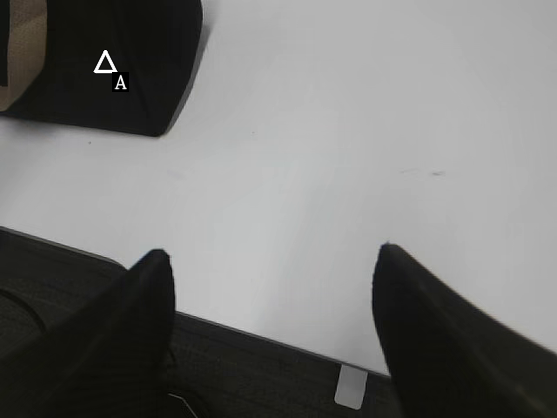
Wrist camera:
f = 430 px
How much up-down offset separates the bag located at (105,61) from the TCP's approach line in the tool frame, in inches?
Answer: Up 1.1 inches.
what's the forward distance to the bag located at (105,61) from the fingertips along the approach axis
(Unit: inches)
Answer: 9.5 inches.
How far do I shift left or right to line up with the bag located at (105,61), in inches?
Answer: Left 4.9 inches.
